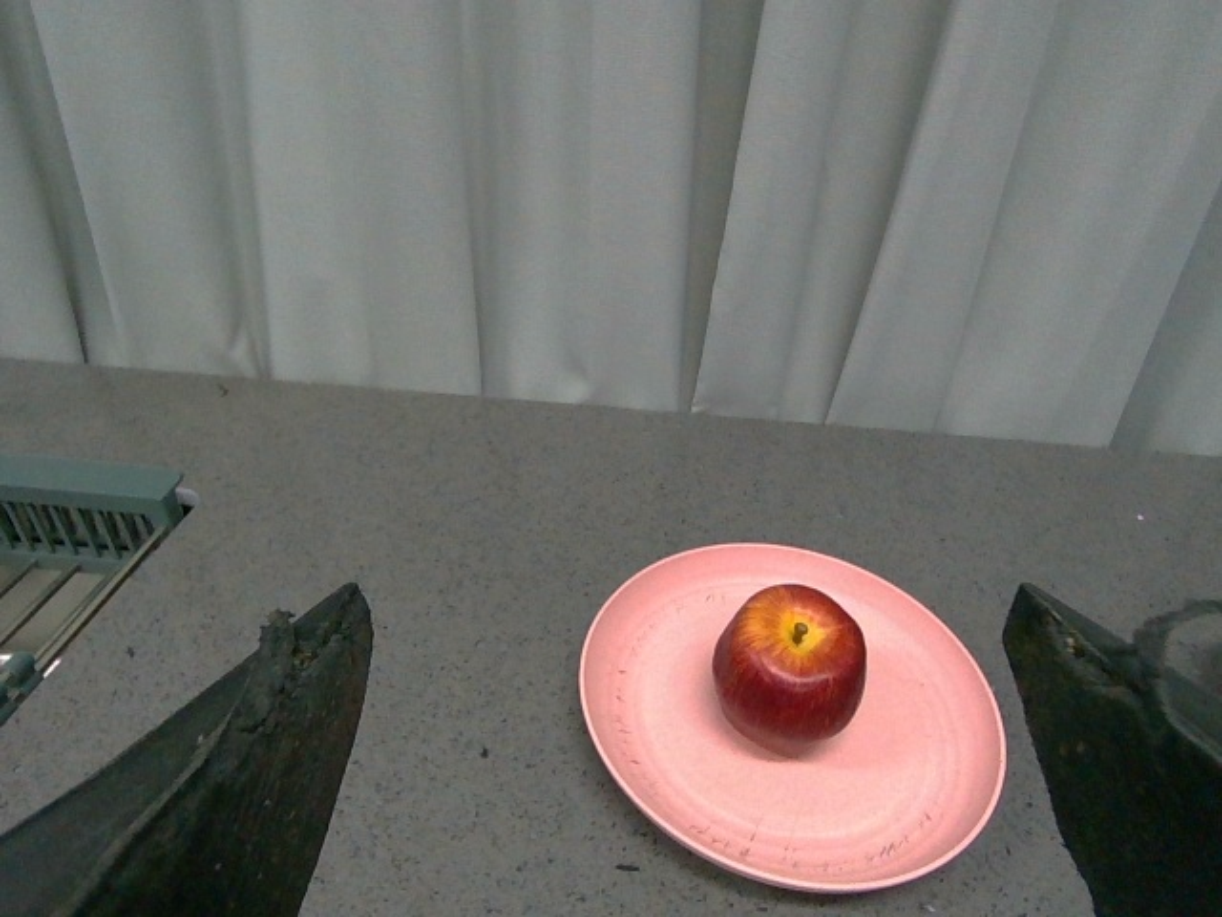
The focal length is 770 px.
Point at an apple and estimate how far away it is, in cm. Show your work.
Pixel: (787, 665)
Endpoints: (746, 737), (835, 603)
Size in the image = sqrt((835 - 746)**2 + (737 - 603)**2) = 161 px
Actual size ~ 8.2 cm
Depth = focal length * actual size / size in the image = 770 * 8.2 / 161 = 39.2 cm
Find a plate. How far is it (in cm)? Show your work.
Pixel: (917, 784)
Endpoints: (593, 625), (992, 811)
Size in the image = sqrt((992 - 593)**2 + (811 - 625)**2) = 440 px
Actual size ~ 22.3 cm
Depth = focal length * actual size / size in the image = 770 * 22.3 / 440 = 39.0 cm
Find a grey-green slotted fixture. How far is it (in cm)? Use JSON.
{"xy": [77, 526], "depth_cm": 60.6}
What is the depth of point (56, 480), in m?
0.591
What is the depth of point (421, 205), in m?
0.642
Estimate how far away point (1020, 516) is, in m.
0.614
